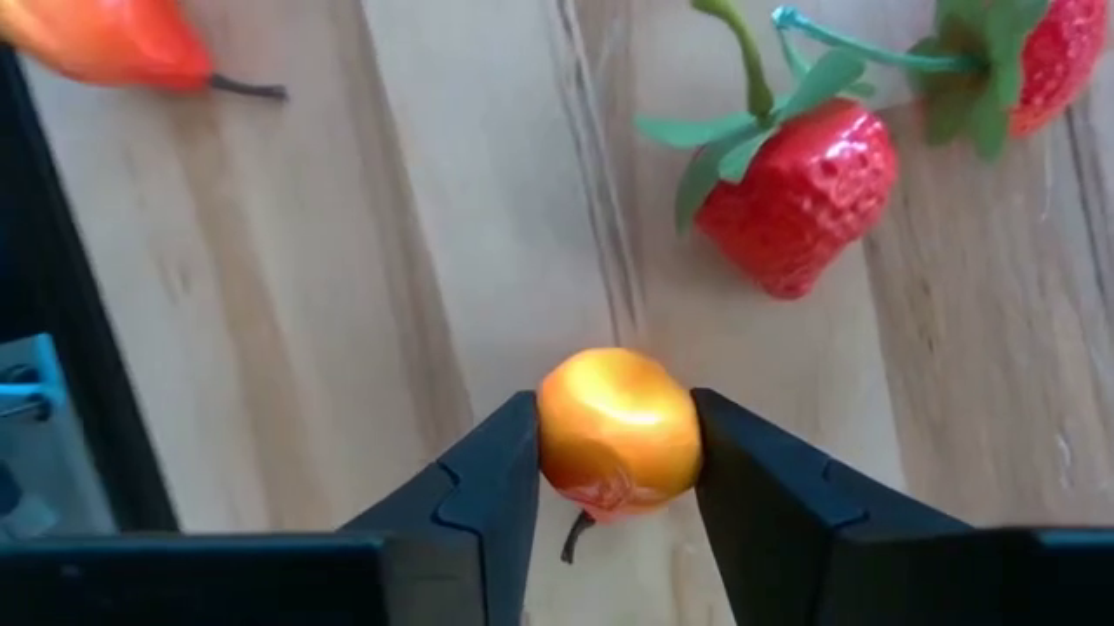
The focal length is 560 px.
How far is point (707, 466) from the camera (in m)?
0.09
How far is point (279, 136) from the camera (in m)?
0.13
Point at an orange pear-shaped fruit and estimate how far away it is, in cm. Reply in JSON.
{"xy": [107, 40], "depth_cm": 10.8}
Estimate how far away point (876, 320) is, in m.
0.11
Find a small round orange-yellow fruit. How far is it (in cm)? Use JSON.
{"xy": [620, 432], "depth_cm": 8.7}
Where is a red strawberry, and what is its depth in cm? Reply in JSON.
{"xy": [796, 188], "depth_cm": 8.1}
